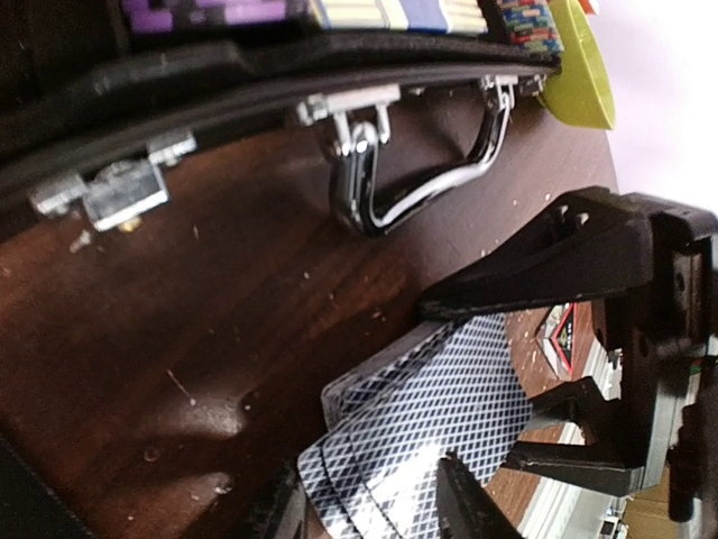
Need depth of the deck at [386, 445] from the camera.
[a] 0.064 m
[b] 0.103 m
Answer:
[b]
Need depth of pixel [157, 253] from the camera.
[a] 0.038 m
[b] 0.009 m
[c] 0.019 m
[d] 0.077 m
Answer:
[d]
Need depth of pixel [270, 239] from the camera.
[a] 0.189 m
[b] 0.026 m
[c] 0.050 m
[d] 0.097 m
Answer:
[d]
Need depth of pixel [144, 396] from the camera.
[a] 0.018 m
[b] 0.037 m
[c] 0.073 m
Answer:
[c]
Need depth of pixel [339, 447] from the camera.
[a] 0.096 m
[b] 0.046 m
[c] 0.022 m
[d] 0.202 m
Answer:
[a]
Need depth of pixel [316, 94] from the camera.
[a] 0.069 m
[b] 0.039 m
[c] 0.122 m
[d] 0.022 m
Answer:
[a]
